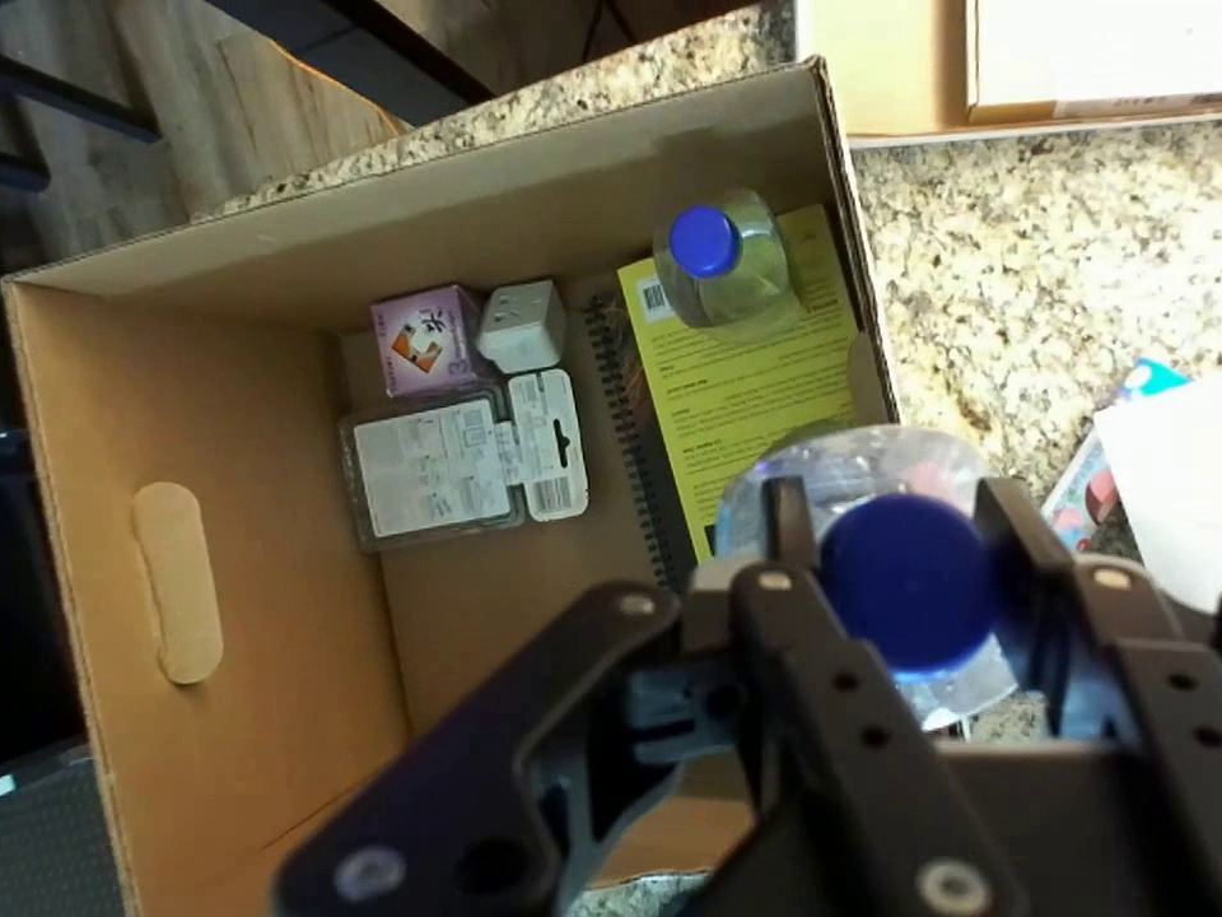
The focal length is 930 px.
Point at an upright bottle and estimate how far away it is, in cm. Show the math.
Position in the image: (750, 287)
Endpoints: (661, 281), (784, 248)
Apparent size = √((784 − 661)² + (281 − 248)²) = 127 px
Actual size ≈ 6.3 cm
Distance = focal length × actual size ÷ apparent size = 930 × 6.3 ÷ 127 = 46.1 cm
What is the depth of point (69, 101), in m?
1.43
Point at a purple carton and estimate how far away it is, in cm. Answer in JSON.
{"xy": [424, 341], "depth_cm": 59.5}
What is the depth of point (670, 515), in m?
0.63
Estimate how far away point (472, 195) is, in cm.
44.3
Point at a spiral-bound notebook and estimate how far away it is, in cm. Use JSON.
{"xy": [738, 401], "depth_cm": 59.1}
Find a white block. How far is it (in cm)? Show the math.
Position in the image: (525, 330)
Endpoints: (476, 336), (565, 320)
Apparent size = √((565 − 476)² + (336 − 320)²) = 90 px
Actual size ≈ 5.8 cm
Distance = focal length × actual size ÷ apparent size = 930 × 5.8 ÷ 90 = 59.9 cm
